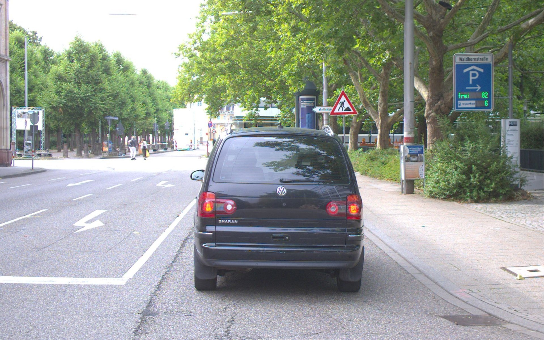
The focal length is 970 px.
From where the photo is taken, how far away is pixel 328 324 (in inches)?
343

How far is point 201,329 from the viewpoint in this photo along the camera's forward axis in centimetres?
834

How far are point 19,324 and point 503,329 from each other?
169 inches

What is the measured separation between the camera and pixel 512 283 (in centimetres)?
1092

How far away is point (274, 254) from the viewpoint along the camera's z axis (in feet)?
29.7

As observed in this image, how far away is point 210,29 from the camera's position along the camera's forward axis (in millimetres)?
61912

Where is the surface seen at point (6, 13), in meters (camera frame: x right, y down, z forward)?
(-14.40, -8.28, 52.95)

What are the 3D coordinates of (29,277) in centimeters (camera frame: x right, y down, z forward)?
(-279, 127, 1124)

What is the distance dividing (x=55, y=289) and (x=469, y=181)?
14.1 m

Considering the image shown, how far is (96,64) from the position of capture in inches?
3138

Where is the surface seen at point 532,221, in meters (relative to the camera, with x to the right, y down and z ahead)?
(4.85, 1.01, 17.92)

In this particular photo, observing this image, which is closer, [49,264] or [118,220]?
[49,264]

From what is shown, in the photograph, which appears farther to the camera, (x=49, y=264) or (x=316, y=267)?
(x=49, y=264)

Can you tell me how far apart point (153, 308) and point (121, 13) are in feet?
150

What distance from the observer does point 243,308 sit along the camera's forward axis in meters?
9.52

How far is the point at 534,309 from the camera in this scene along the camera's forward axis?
30.9 ft

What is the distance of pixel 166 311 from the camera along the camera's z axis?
9.21m

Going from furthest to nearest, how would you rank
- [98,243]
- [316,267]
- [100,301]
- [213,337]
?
[98,243], [100,301], [316,267], [213,337]

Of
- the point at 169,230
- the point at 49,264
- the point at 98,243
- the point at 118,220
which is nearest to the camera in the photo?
the point at 49,264

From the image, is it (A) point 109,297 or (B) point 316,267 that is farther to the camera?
(A) point 109,297

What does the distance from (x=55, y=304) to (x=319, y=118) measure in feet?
168

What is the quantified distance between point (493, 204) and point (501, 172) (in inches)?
38.4

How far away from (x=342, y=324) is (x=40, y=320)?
2.70 metres
